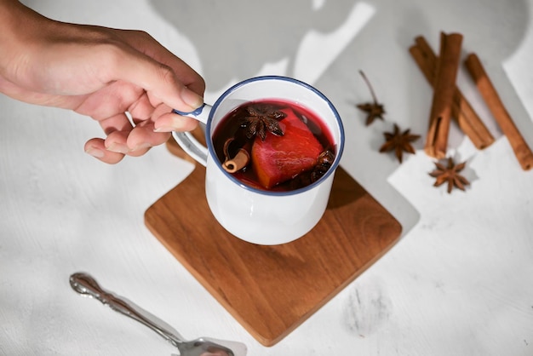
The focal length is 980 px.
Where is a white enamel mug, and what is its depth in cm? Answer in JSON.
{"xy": [249, 200], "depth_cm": 54.7}
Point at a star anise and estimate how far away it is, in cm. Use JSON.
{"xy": [371, 106], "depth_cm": 67.9}
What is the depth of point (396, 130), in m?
0.67
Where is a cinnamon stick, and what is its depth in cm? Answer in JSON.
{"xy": [443, 94], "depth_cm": 67.3}
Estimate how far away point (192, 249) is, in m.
0.62
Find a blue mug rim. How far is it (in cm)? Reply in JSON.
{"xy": [275, 192], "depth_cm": 53.7}
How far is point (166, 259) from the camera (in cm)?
63.2
